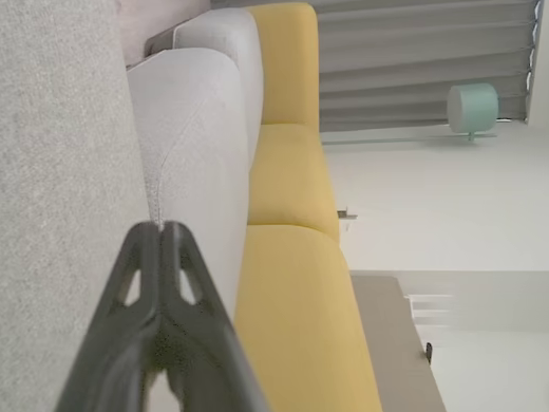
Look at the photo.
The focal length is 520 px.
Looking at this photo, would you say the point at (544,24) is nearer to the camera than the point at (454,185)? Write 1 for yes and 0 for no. 0
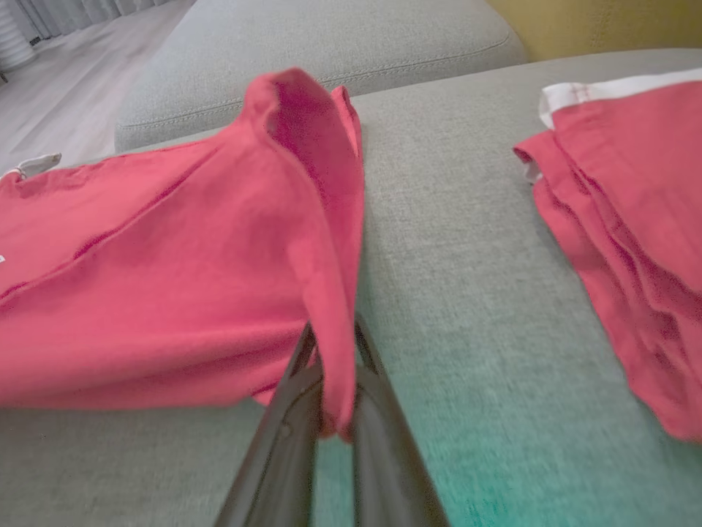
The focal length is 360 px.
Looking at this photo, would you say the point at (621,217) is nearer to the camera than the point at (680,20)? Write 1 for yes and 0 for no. 1
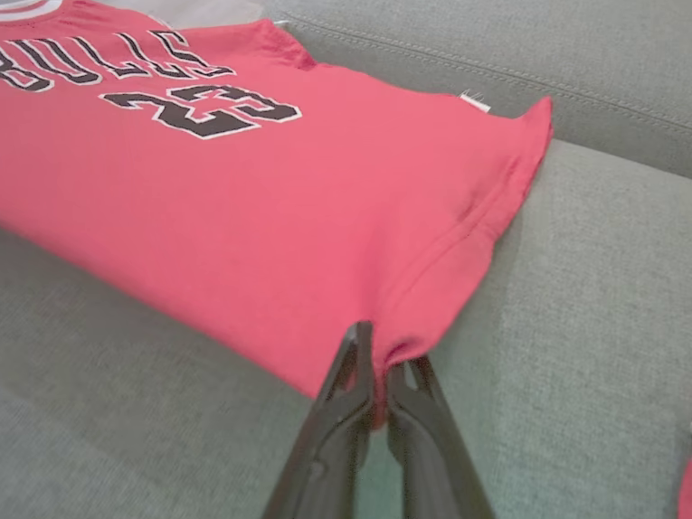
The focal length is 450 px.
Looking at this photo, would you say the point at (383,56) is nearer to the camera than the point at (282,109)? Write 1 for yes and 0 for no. 0
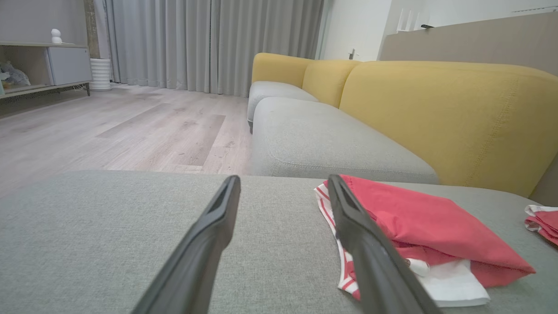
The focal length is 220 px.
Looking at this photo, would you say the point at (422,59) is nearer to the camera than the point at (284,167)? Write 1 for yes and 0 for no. 0
